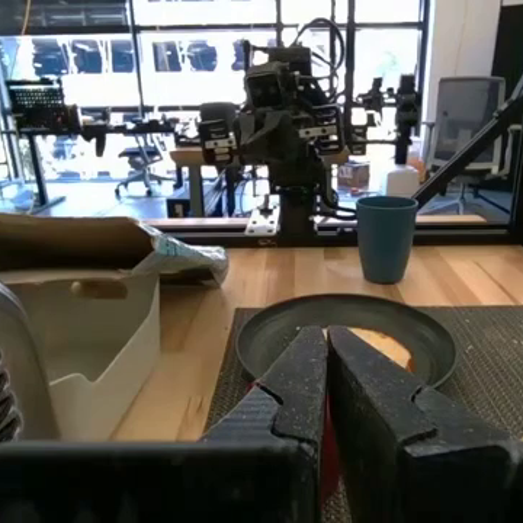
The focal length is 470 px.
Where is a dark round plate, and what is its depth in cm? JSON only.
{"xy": [356, 311], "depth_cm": 50.4}
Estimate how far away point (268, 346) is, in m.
0.447
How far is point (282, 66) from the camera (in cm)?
57.8
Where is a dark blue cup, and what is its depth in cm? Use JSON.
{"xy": [385, 211], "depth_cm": 57.6}
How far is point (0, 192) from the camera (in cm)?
472.9
